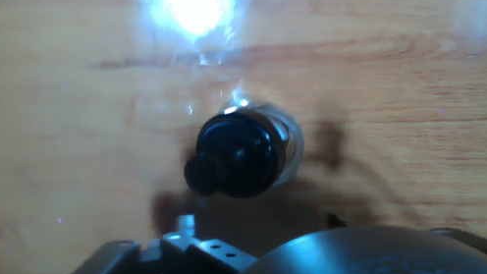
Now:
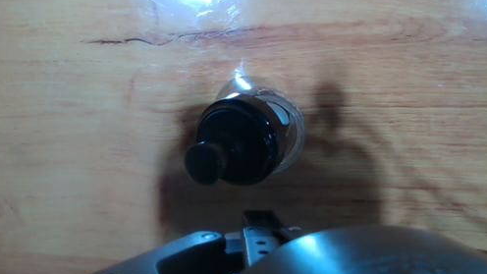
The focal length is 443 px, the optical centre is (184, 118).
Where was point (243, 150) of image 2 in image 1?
[242, 162]
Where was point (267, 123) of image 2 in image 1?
[266, 135]
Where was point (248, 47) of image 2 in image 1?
[245, 67]
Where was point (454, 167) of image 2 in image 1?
[455, 181]
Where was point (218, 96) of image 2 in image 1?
[217, 114]
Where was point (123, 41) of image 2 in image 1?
[123, 65]
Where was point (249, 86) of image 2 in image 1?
[248, 102]
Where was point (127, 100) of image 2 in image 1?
[127, 122]
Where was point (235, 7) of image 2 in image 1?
[230, 30]
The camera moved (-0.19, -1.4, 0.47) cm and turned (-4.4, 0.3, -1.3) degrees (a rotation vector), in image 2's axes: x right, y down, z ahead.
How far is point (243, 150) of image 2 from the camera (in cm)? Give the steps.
Match in image 1: (242, 162)
Lens distortion: small
Corrected for the turn = (242, 162) rotated by (4.4, -0.3, 1.3) degrees = (239, 129)
Shift in y = 129 − 150 = -21 px
Pixels from centre = 129 − 118 = 11 px
Depth = (focal length × move down − pixels from centre × move ahead) ÷ shift = (443 × (-1.4) − 11 × 0.47) ÷ (-21) = (-620.2 − 5.17) ÷ (-21) = -625.37 ÷ (-21) = 29.8 cm
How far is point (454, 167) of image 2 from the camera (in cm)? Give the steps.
Match in image 1: (455, 181)
Lens distortion: small
Corrected for the turn = (455, 181) rotated by (4.4, -0.3, 1.3) degrees = (448, 152)
Shift in y = 152 − 167 = -15 px
Pixels from centre = 152 − 118 = 34 px
Depth = (focal length × move down − pixels from centre × move ahead) ÷ shift = (443 × (-1.4) − 34 × 0.47) ÷ (-15) = (-620.2 − 15.98) ÷ (-15) = -636.18 ÷ (-15) = 42.4 cm
